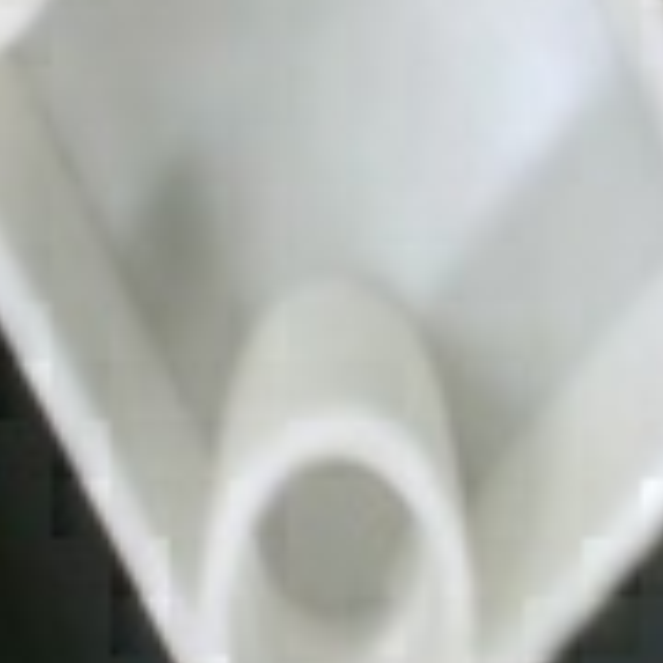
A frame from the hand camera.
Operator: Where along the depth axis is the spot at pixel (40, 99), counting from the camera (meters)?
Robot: 0.153 meters, roughly.
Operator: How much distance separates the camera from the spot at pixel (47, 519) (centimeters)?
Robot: Maybe 16.6 centimeters.
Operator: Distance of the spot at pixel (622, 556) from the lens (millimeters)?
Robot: It's about 134 millimeters away.
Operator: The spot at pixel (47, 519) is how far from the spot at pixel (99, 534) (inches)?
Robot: About 0.3 inches, straight-line.
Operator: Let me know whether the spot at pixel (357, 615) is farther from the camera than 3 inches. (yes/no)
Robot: yes
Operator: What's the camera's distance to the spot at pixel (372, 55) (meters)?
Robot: About 0.151 meters from the camera.
